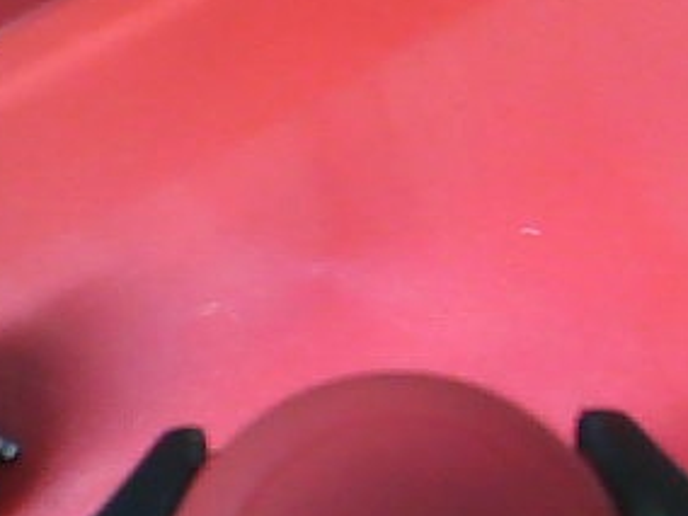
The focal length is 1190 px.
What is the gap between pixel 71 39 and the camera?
11.95 inches

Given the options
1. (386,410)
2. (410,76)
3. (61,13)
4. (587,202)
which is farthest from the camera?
(61,13)

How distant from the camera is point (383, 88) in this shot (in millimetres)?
282

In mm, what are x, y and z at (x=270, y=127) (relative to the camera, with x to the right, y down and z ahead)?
(-18, -31, 283)

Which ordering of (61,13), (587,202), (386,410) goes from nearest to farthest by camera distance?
(386,410)
(587,202)
(61,13)

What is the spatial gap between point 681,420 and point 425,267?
0.06m

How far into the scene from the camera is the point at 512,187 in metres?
0.27

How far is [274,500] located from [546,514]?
20 millimetres

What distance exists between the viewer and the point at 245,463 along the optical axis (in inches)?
3.55

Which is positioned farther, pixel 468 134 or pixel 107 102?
pixel 107 102

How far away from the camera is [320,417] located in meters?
0.09

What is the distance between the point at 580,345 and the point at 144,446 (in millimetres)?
94

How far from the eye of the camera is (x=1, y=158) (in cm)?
29.3

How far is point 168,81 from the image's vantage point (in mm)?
294

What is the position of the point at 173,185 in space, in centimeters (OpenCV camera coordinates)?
(-4.0, -1.7, 28.2)

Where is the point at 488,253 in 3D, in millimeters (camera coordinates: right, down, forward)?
(32, -1, 260)

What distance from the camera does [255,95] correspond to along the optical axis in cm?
28.8

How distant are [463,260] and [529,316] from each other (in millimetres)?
19

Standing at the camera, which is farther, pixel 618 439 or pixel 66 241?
pixel 66 241

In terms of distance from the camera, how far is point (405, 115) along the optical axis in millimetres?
278

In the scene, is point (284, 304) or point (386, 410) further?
point (284, 304)

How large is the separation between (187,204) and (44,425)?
0.06 metres

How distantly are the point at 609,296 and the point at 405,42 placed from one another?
0.08 m
